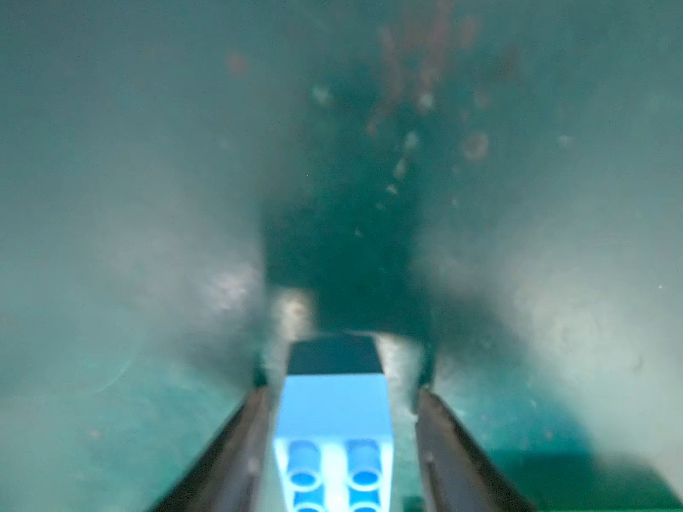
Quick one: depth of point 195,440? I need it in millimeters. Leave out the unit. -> 107
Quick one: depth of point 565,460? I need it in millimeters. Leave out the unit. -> 111
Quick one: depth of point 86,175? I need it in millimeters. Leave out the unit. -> 65
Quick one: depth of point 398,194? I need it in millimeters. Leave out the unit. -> 66
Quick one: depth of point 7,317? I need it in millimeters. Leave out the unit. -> 83
